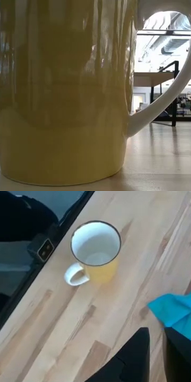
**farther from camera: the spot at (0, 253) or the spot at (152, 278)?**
That's the spot at (0, 253).

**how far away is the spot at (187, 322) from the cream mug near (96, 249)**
It comes to 0.248 m.

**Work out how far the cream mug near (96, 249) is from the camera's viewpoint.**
Around 0.477 m.

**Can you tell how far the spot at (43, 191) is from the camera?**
Maybe 1.713 m.

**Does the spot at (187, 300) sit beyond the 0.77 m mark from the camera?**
No

